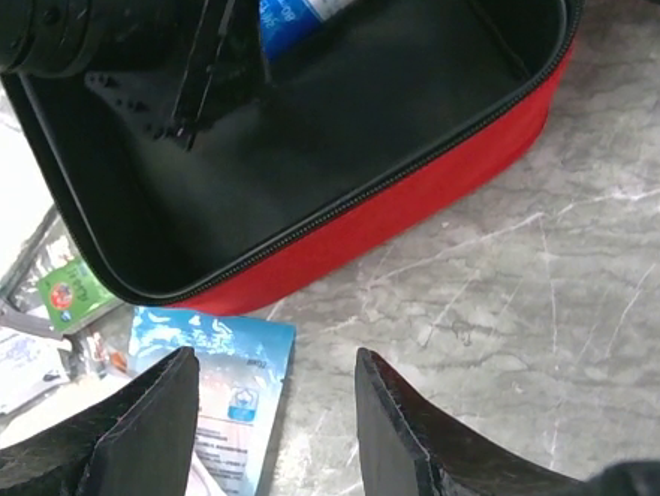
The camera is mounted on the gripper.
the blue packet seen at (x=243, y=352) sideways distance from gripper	2.4 centimeters left
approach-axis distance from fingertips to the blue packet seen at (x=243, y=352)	9.5 centimeters
